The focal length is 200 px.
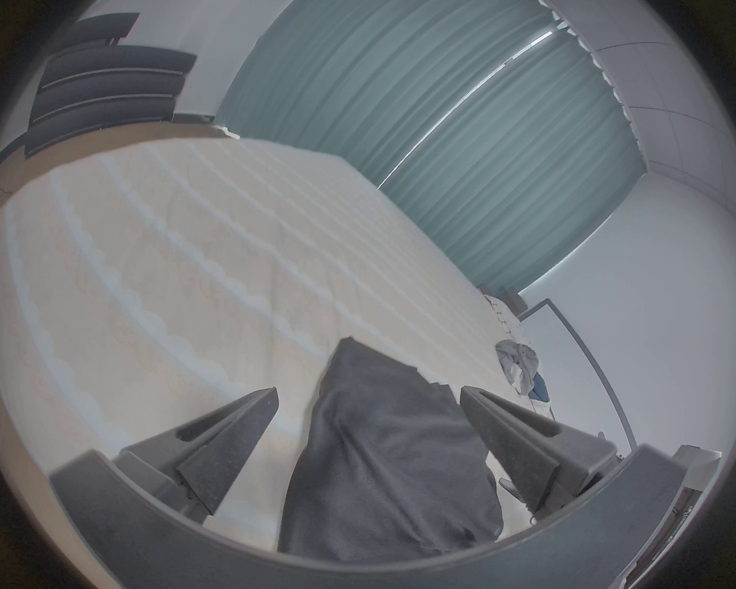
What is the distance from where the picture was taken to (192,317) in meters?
0.125

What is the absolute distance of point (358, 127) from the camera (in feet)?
3.859

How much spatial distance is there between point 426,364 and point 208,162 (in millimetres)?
494

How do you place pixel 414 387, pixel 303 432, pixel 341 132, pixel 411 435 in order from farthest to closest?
1. pixel 341 132
2. pixel 414 387
3. pixel 411 435
4. pixel 303 432

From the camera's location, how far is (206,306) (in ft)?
0.453

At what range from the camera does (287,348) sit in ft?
0.561

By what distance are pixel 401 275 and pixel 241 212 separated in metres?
0.352

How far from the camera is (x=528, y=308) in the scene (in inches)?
60.31

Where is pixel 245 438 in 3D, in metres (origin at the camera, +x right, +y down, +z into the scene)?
(-0.048, 0.058, 0.062)

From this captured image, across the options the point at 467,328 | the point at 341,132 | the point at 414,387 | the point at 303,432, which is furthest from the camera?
the point at 341,132

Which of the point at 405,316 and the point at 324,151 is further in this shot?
the point at 324,151

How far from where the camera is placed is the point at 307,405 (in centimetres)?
15.1

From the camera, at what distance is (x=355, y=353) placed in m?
0.208

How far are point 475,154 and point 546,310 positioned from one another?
1384 mm

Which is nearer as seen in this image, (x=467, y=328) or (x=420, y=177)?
(x=467, y=328)

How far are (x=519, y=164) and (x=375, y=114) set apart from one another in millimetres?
1128

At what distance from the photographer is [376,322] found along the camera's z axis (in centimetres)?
28.8

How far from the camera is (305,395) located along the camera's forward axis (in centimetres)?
15.6

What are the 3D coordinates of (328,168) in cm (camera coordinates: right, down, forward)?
(-15.1, -49.6, 70.2)

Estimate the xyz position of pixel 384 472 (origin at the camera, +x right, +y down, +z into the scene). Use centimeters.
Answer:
(1.5, 15.4, 13.7)

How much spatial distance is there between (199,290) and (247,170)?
28.5 cm

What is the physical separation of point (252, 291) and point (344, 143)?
5.090 feet

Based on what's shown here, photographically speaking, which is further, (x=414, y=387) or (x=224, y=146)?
(x=224, y=146)
